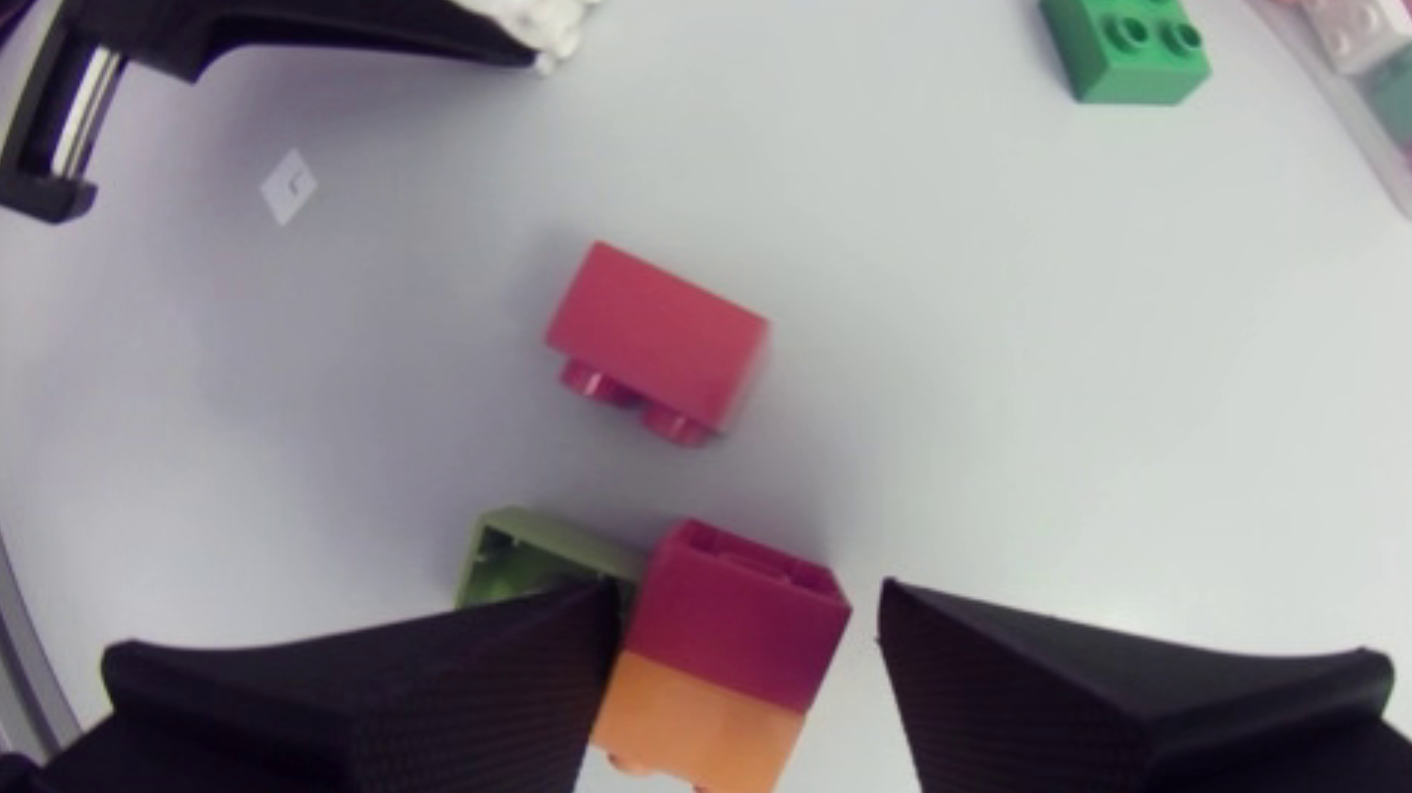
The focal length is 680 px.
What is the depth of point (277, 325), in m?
0.138
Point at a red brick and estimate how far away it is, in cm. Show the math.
Pixel: (655, 343)
Edges: (560, 301), (741, 391)
Apparent size = sqrt((741 - 560)^2 + (391 - 301)^2) = 202 px
Real size ≈ 3.2 cm
Distance from the camera = focal length * real size / apparent size = 680 * 3.2 / 202 = 10.8 cm
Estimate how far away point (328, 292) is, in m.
0.137
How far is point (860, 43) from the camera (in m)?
0.137
